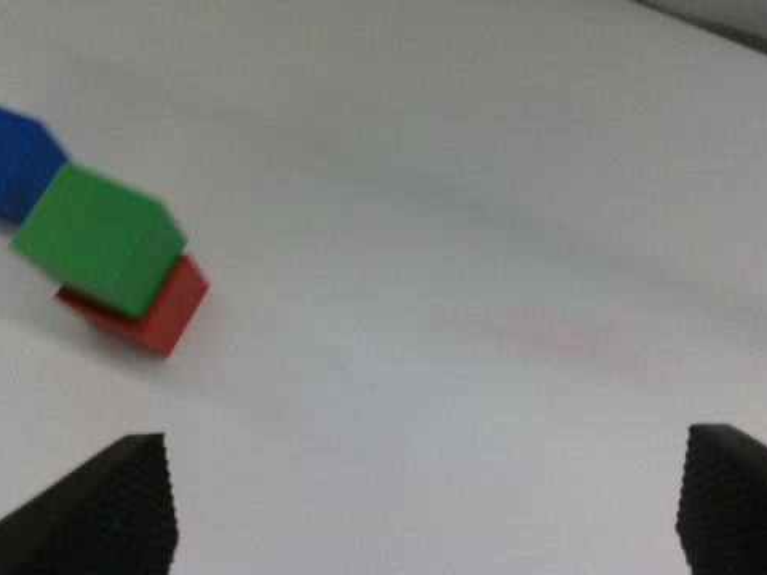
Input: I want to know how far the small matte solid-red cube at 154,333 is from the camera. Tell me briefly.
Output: Approximately 15.3 inches.
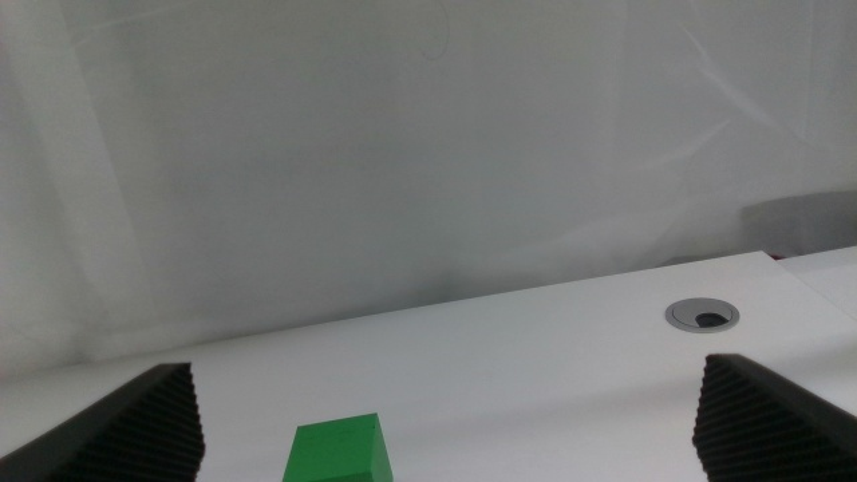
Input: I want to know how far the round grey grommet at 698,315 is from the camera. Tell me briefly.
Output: Approximately 19.8 inches.
